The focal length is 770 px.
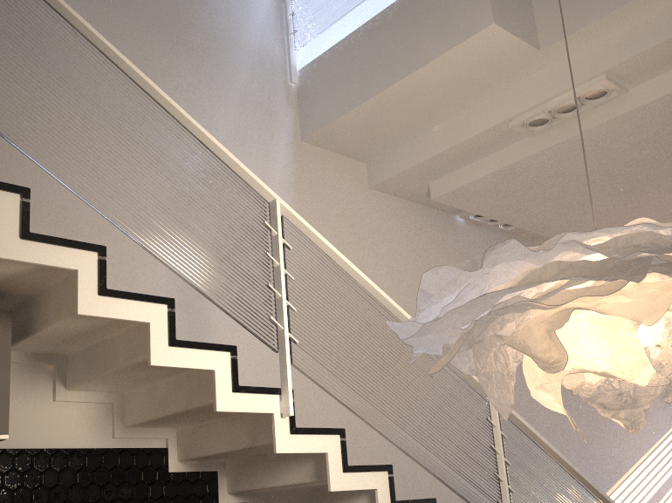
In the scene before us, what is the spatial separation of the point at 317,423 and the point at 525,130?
221cm

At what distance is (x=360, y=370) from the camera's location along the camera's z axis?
362cm

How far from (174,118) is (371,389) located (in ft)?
4.97

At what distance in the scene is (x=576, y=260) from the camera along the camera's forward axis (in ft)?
6.33

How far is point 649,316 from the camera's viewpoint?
1783mm

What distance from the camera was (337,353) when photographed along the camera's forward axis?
355cm

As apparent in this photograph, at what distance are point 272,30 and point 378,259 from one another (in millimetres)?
1717

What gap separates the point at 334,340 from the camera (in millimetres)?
3568

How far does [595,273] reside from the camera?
1.65 m

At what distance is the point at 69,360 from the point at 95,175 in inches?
42.4

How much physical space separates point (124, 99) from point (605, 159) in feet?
10.7

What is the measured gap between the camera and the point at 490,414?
4.21 metres

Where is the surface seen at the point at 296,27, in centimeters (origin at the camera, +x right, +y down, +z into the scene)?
(-27, -152, 539)

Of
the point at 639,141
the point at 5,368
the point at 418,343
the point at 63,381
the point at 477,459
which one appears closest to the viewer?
the point at 418,343

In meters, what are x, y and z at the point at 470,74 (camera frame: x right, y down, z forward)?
(0.79, -1.03, 4.61)

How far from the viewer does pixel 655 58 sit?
13.9ft

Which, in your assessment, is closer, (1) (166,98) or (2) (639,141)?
(1) (166,98)

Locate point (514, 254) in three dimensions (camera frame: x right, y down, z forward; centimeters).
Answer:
(40, 1, 175)

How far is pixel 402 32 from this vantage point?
15.3 ft

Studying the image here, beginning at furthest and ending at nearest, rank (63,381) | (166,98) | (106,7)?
1. (106,7)
2. (63,381)
3. (166,98)

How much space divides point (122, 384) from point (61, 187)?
3.54ft

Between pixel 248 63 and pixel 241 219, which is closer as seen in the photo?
pixel 241 219

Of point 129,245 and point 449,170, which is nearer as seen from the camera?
point 129,245
